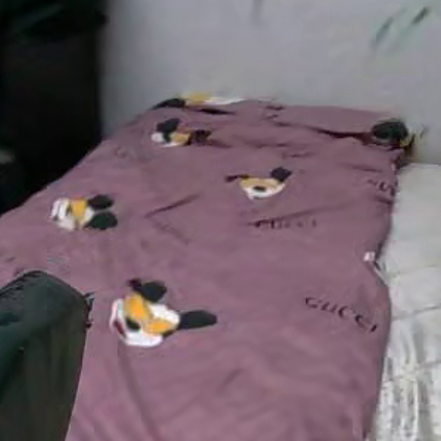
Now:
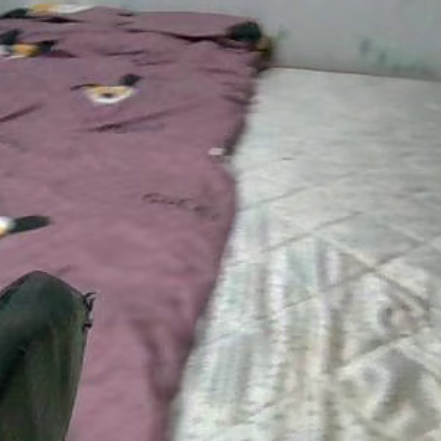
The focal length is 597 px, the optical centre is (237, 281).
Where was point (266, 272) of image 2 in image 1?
[427, 391]
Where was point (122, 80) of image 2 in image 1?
[273, 173]
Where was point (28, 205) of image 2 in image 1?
[196, 299]
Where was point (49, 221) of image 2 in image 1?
[217, 318]
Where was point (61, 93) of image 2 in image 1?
[216, 184]
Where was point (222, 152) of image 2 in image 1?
[374, 256]
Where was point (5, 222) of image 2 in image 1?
[176, 316]
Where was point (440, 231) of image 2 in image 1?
out of view
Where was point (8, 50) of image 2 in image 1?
[165, 138]
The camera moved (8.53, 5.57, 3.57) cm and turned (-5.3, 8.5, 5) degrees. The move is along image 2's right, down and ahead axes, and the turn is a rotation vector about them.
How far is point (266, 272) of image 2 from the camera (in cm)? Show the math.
In image 1: (427, 391)
Lens distortion: small
Without the rotation = (427, 391) rotated by (5.3, -8.5, -5) degrees = (338, 319)
Disparity in x = 338 - 266 = 72 px
Pixels from centre = 338 - 237 = 101 px
Depth = (focal length * move right - pixels from centre * move ahead) / disparity = (597 * 8.53 - 101 * 3.57) / 72 = (5092.41 - 360.57) / 72 = 4731.84 / 72 = 65.7 cm
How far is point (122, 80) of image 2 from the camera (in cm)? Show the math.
In image 1: (273, 173)
Lens distortion: small
Without the rotation = (273, 173) rotated by (5.3, -8.5, -5) degrees = (172, 115)
Disparity in x = 172 - 122 = 50 px
Pixels from centre = 172 - 237 = -65 px
Depth = (focal length * move right - pixels from centre * move ahead) / disparity = (597 * 8.53 - (-65) * 3.57) / 50 = (5092.41 - (-232.05)) / 50 = 5324.46 / 50 = 106.5 cm
